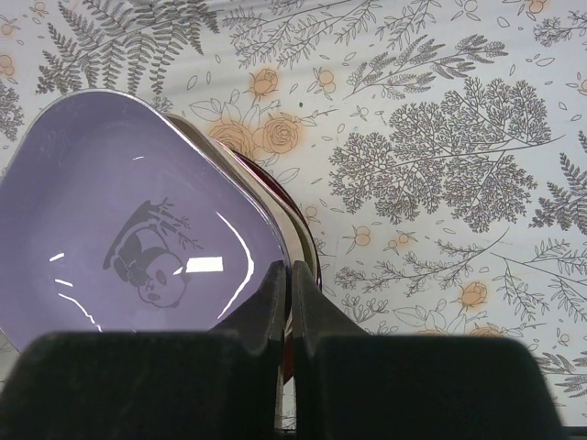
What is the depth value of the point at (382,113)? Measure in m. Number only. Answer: 0.257
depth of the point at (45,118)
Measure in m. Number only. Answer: 0.155
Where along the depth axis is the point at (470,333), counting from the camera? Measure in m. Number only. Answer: 0.272
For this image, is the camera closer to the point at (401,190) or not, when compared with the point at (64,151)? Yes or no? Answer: no
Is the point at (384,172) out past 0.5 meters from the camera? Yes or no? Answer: no
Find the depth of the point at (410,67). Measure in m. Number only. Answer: 0.250
